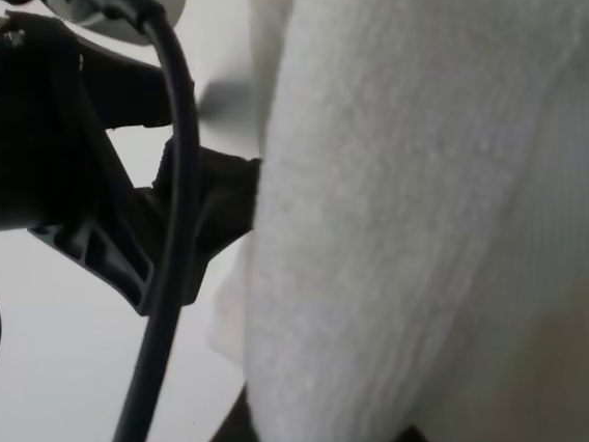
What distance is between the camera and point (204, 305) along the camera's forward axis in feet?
0.965

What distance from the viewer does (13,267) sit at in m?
0.421

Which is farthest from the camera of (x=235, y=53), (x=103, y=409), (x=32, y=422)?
(x=103, y=409)

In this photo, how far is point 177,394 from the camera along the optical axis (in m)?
0.311

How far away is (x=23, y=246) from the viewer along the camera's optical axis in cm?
41.1

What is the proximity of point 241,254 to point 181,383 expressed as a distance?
0.079 meters

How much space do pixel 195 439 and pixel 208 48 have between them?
0.186 metres

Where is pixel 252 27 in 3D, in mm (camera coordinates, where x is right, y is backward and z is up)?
(-18, -268, 83)

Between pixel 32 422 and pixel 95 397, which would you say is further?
pixel 95 397

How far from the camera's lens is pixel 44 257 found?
39.4 centimetres

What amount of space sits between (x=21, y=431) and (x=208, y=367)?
0.207m

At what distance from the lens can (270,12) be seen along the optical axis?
261 millimetres

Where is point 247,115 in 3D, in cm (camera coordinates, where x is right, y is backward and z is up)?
(-2.1, -27.3, 4.6)

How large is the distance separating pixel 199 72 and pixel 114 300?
0.451 feet

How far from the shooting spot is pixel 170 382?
315 millimetres

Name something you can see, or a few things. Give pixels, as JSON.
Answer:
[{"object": "towel", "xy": [427, 210]}]

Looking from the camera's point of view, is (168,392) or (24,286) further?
(24,286)

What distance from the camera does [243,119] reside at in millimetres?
275
